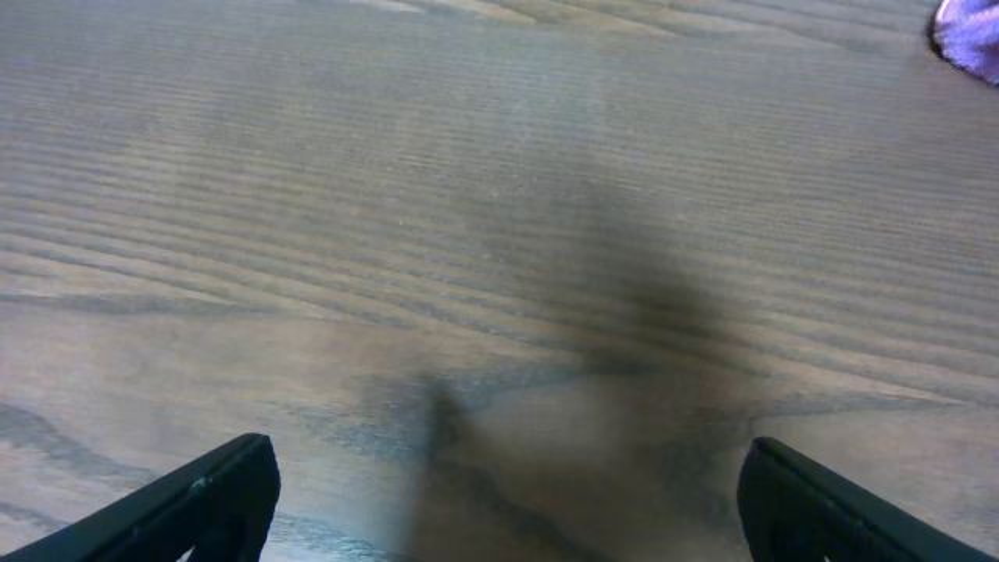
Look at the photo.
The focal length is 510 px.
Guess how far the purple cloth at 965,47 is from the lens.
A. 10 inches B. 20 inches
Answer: A
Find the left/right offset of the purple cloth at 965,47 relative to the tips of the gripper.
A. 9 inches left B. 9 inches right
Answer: B
